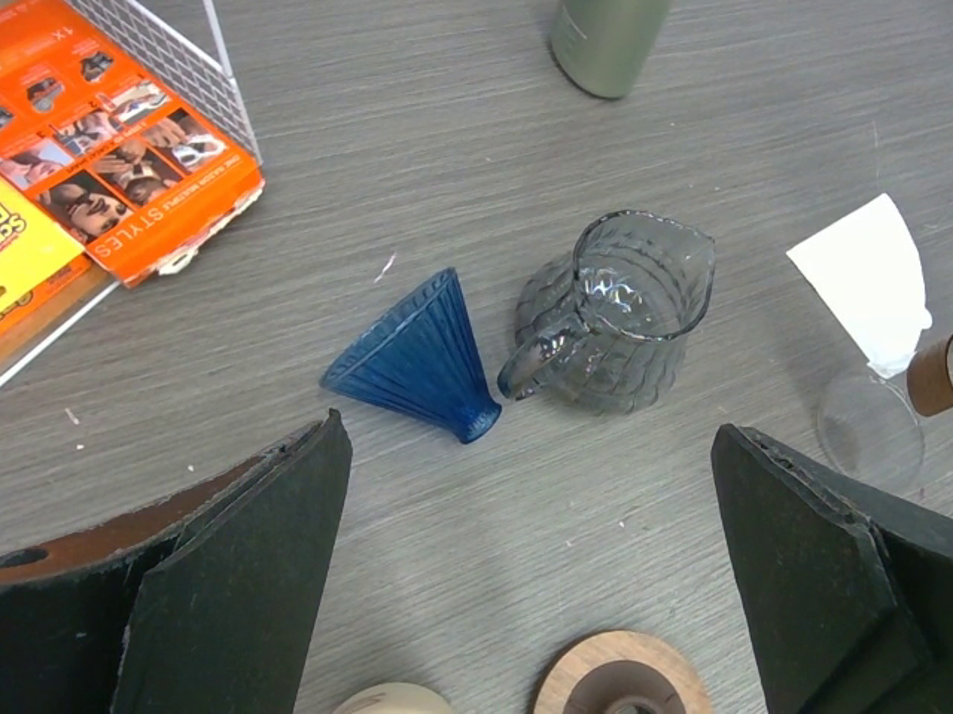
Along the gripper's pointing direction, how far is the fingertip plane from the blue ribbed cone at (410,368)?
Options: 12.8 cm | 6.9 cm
12.8 cm

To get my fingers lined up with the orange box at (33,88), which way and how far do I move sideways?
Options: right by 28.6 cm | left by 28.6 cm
left by 28.6 cm

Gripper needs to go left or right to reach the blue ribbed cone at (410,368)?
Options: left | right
left

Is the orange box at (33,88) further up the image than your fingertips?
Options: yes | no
yes

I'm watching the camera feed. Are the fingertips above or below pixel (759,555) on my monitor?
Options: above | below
above

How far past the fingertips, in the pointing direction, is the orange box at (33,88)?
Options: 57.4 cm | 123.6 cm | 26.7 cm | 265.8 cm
26.7 cm

